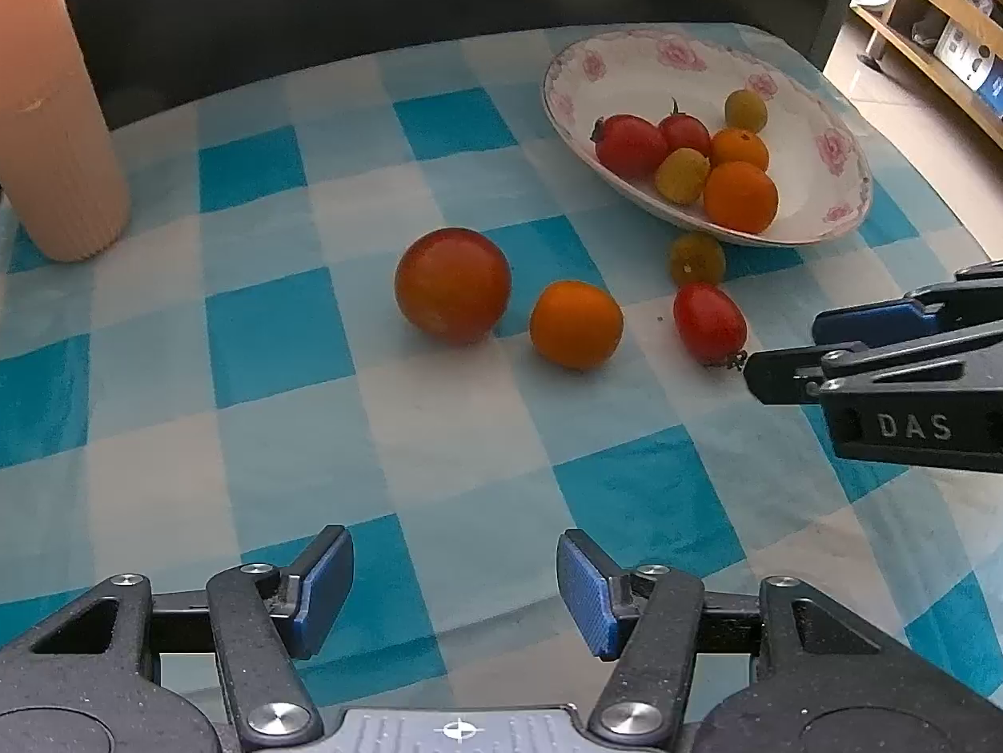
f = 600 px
Seen from the camera, does reaching the large red-orange tomato at 453,275 from its right put the hand between the pink ribbed cup and the large red-orange tomato at 453,275?
no

Scanning this photo from top to bottom, which of the orange at 578,323 or the pink ribbed cup do you reach last?
the orange

As a shutter curtain closes across the frame starting from the right, which is hidden last, the large red-orange tomato at 453,275 or the pink ribbed cup?
the pink ribbed cup

Scanning the photo from top to bottom, do you reach the pink ribbed cup before the orange at 578,323?
yes

